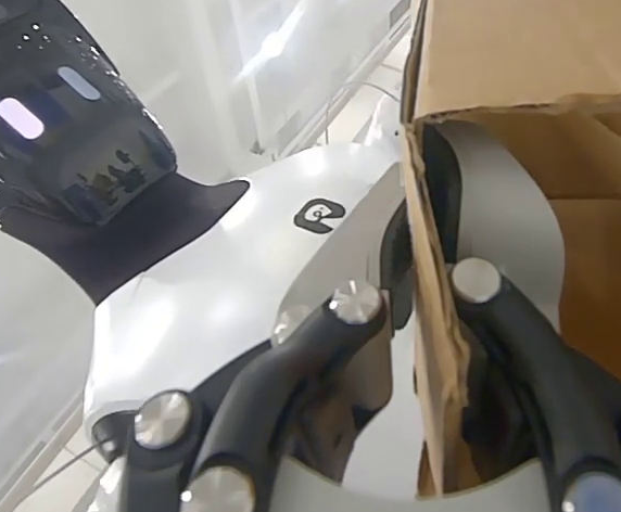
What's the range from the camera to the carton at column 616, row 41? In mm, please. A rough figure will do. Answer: about 86 millimeters
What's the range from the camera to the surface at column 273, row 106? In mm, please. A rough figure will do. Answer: about 4973 millimeters
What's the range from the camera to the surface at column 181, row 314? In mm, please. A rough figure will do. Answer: about 368 millimeters
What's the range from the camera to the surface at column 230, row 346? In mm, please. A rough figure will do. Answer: about 330 millimeters
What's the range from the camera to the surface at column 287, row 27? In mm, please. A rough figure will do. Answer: about 4619 millimeters
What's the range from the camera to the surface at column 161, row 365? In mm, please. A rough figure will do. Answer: about 355 millimeters
